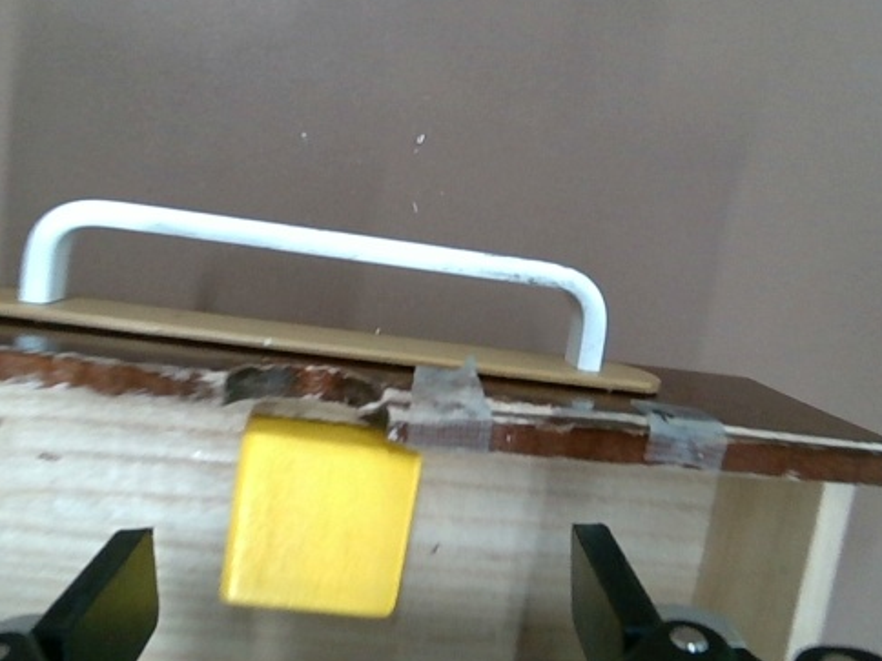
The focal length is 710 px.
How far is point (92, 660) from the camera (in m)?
0.119
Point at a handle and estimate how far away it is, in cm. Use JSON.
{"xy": [48, 246], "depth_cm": 18.8}
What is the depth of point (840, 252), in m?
0.368
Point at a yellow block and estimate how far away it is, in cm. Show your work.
Location: (323, 501)
Edges: (308, 611), (336, 425)
Apparent size = √((336 − 308)² + (611 − 425)²) = 188 px
Actual size ≈ 5.2 cm
Depth = focal length × actual size / apparent size = 710 × 5.2 / 188 = 19.6 cm
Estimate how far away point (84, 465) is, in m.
0.227
